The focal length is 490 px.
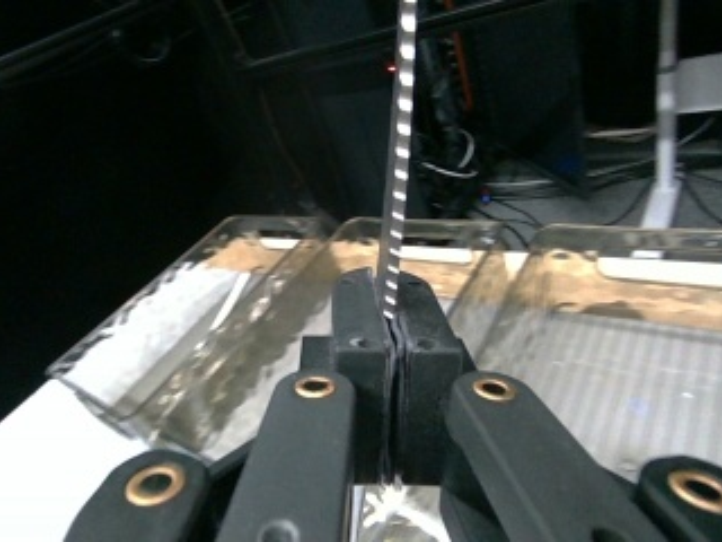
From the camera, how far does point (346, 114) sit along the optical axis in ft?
4.750

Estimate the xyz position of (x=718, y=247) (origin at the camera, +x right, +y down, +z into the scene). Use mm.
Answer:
(219, -15, 316)

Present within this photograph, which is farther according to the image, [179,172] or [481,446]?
[179,172]

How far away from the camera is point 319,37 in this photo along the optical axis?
52.75 inches

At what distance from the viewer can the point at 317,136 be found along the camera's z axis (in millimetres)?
1512

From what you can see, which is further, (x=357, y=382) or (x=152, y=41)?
(x=152, y=41)

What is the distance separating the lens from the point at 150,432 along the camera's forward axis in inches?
14.21

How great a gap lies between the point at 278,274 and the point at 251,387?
10.5cm

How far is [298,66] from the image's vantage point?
4.327ft

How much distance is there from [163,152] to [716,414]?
1341 millimetres

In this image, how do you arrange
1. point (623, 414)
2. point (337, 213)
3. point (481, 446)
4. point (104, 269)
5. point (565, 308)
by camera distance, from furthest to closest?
point (337, 213) → point (104, 269) → point (565, 308) → point (623, 414) → point (481, 446)

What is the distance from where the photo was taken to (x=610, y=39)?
182.0cm

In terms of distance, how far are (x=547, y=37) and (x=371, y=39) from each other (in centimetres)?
51.1

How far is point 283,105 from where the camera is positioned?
4.844ft

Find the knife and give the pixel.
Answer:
(395, 147)

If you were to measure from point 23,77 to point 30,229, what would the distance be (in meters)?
0.338

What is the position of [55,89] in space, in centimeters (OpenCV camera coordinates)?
(-70.8, -42.1, 107.9)

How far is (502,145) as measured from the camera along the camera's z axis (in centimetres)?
188.4
